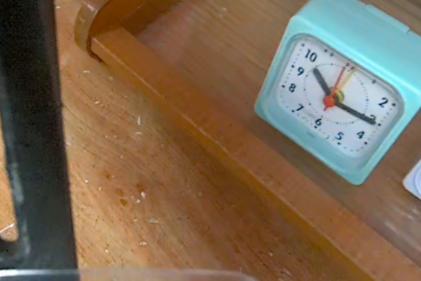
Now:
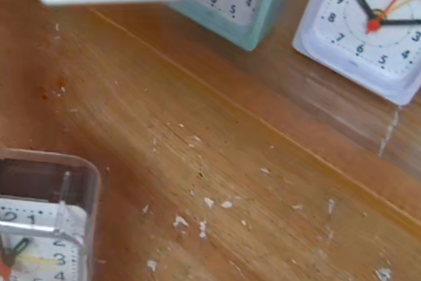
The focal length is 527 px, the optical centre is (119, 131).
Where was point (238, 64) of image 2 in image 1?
[332, 191]
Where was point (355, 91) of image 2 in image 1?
out of view
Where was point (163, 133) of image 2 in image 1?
[250, 260]
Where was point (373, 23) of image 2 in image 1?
out of view
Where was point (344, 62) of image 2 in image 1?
out of view
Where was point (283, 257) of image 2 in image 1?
out of view
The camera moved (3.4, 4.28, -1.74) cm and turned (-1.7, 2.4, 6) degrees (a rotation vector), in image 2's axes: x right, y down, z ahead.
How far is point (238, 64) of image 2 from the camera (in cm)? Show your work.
In image 1: (332, 191)
Lens distortion: small, but non-square pixels can throw off triangulation
Depth by eye ≈ 28.9 cm
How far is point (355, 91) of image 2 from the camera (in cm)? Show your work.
In image 1: out of view, so can't triangulate
Depth by eye ≈ 27.9 cm
